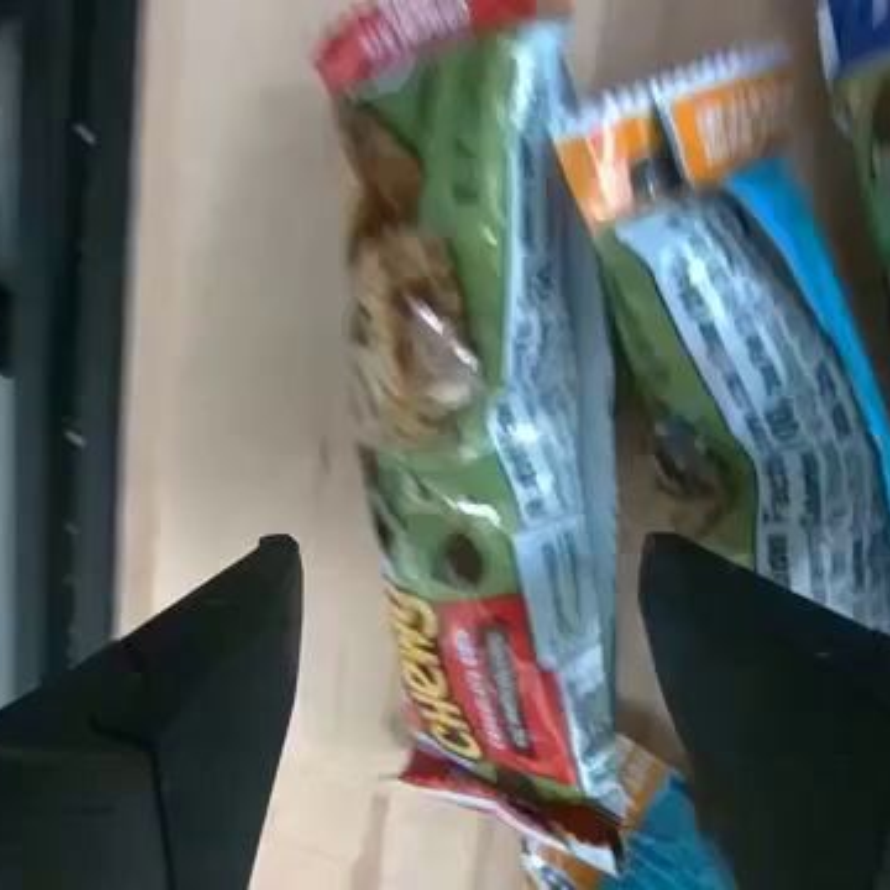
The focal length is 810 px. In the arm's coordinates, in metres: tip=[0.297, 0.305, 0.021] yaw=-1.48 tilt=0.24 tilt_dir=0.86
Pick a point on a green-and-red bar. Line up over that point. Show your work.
Green-and-red bar: at (468, 446)
Where the gripper would land: (494, 559)
Offset right in the image ≈ -0.004 m
Offset up in the image ≈ 0.016 m
Image right, in the arm's axes = (cos(yaw), sin(yaw)) = (cos(-1.48), sin(-1.48)) = (0.091, -0.996)
Image up, in the arm's axes = (-sin(yaw), cos(yaw)) = (0.996, 0.091)
Move = offset right * image right + offset up * image up = -0.004 * (0.091, -0.996) + 0.016 * (0.996, 0.091) = (0.016, 0.005) m
New position = tip + move = (0.297, 0.305) + (0.016, 0.005) = (0.313, 0.310) m
Distance to move = sqrt(0.016^2 + 0.005^2) = 0.017 m
Already lined up (within 0.02 m)? 0.017 < 0.02, so yes
